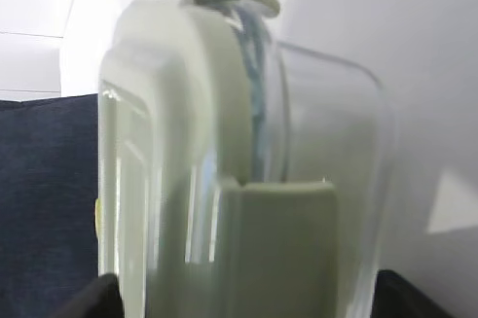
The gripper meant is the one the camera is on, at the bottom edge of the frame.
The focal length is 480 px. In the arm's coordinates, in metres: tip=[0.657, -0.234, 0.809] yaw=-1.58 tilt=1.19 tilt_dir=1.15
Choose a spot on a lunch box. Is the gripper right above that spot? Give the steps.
Lunch box: pixel (226, 232)
Going straight down, the gripper lands at: (356, 290)
Offset right in the picture: about 0.028 m (as if seen from straight overhead; perspective puts the point's pixel left of the landing spot)
Offset up in the picture: about 0.021 m
Picture right, in the arm's axes = (cos(yaw), sin(yaw)) = (cos(-1.58), sin(-1.58)) = (-0.009, -1.000)
Picture up, in the arm's axes = (-sin(yaw), cos(yaw)) = (1.000, -0.009)
Move = offset right * picture right + offset up * picture up = 0.028 * (-0.009, -1.000) + 0.021 * (1.000, -0.009) = (0.021, -0.028) m
Goal = tip + move = (0.657, -0.234) + (0.021, -0.028) = (0.678, -0.262) m
Length of the move = sqrt(0.021^2 + (-0.028)^2) = 0.035 m
Lined up (within 0.02 m)? 0.035 >= 0.02, so no
